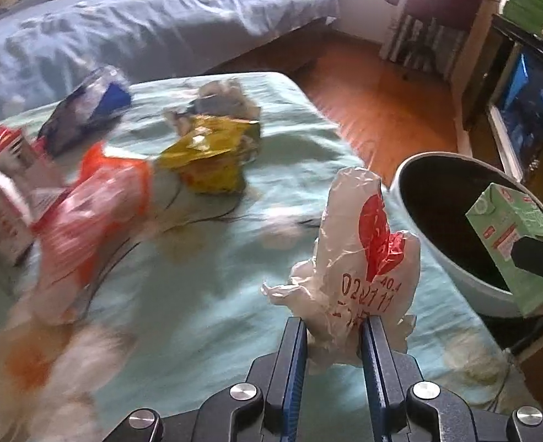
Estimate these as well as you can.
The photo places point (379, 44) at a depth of 88.6 inches.
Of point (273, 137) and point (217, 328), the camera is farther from point (273, 137).
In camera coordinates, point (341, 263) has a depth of 4.5 inches.
